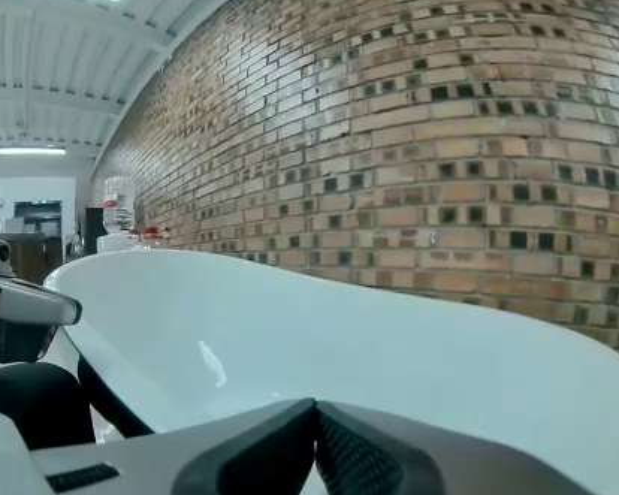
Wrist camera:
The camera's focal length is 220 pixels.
distance camera the surface at (220, 362)
Roughly is fine.
28 inches
Along the camera's depth axis, how much farther is the surface at (184, 243) than the surface at (295, 228)? Roughly is fine.
17 inches
Which one is more in the foreground, the surface at (470, 301) or the surface at (195, 103)?
The surface at (470, 301)
I need to know if the surface at (449, 118) is closer than 30 inches to the camera. Return a boolean.
True
